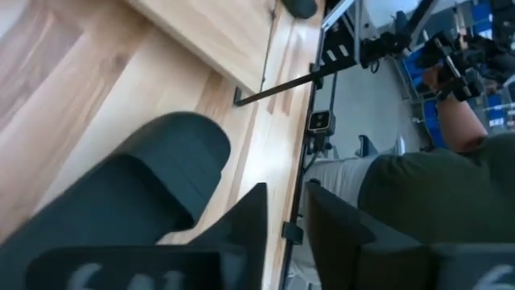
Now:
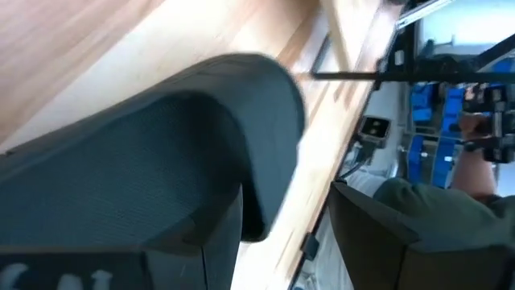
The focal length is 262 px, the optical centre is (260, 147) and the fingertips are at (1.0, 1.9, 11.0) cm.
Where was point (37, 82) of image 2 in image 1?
[47, 170]
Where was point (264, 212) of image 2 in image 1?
[192, 215]
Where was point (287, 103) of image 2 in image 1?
[195, 142]
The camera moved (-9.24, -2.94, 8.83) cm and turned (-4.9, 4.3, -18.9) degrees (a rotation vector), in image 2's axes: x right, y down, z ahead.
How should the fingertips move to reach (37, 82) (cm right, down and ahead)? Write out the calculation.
Match in image 1: (47, 170)
Lens distortion: small, but the point shifts too little to triangulate reliably
Depth ≈ 10.4 cm
Right of the camera = (x − centre x) × depth ÷ focal length = (37 − 260) × 10.4 ÷ 262 = -8.9 cm
Down from the camera = (y − centre y) × depth ÷ focal length = (82 − 147) × 10.4 ÷ 262 = -2.6 cm
From the fingertips = (right, down, depth) − fingertips = (-8.9, -2.6, 10.4) − (1.0, 1.9, 11.0) = (-9.9, -4.5, -0.6) cm
Is that point where the fingertips would close? no
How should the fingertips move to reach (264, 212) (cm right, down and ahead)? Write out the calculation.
Match in image 1: (192, 215)
Lens distortion: small
With the camera's turn undone = (192, 215) rotated by (4.9, -4.3, 18.9) degrees = (157, 164)
Shift in x = 157 − 264 = -107 px
Pixels from centre = 157 − 260 = -103 px
Depth = (focal length × move right − pixels from centre × move ahead) ÷ shift = (262 × (-9.24) − (-103) × 8.83) ÷ (-107) = (-2420.88 − (-909.49)) ÷ (-107) = -1511.39 ÷ (-107) = 14.1 cm
Right of the camera = (x − centre x) × depth ÷ focal length = (264 − 260) × 14.1 ÷ 262 = 0.2 cm
Down from the camera = (y − centre y) × depth ÷ focal length = (212 − 147) × 14.1 ÷ 262 = 3.5 cm
From the fingertips = (right, down, depth) − fingertips = (0.2, 3.5, 14.1) − (1.0, 1.9, 11.0) = (-0.8, 1.6, 3.1) cm
Is that point where the fingertips would close? no
